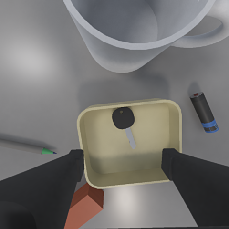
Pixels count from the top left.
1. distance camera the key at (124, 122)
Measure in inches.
6.2 in
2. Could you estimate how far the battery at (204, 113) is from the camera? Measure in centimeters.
15.2 cm
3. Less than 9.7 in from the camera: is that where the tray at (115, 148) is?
Yes
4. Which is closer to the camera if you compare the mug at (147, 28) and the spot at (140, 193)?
The mug at (147, 28)
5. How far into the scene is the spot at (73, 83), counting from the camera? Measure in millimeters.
153 mm
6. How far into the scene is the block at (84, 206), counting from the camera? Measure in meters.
0.153 m
